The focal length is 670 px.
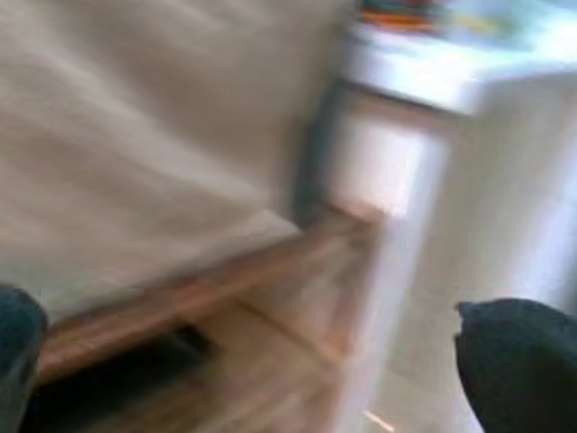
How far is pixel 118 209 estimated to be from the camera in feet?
1.431

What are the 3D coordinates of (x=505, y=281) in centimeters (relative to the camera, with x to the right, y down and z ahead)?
(34.3, 10.6, 110.9)

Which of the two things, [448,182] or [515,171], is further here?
[515,171]

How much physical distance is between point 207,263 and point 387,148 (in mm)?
317

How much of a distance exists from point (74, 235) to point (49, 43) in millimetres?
121

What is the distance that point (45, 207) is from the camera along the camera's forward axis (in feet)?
1.282

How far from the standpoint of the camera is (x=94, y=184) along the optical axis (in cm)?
41.3

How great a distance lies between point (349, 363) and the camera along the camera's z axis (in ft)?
2.761

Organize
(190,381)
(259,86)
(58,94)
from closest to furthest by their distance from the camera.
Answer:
(58,94) < (259,86) < (190,381)

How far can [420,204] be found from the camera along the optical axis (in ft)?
2.544

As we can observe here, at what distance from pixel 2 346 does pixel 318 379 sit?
0.766 metres

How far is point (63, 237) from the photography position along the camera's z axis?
0.407m

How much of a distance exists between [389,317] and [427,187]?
0.169 meters

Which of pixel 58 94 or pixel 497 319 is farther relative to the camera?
pixel 58 94

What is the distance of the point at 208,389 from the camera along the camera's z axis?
739mm

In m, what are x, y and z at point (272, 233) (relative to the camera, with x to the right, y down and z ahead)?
(-0.015, 0.016, 0.613)

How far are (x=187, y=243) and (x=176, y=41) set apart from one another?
154 mm

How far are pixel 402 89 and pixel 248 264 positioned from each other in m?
0.276

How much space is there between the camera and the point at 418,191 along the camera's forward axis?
2.526ft

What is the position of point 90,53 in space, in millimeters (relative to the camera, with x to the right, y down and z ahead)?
(-116, -96, 383)

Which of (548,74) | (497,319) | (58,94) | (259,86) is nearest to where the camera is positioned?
(497,319)

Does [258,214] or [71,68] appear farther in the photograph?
[258,214]

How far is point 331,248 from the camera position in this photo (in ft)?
2.373
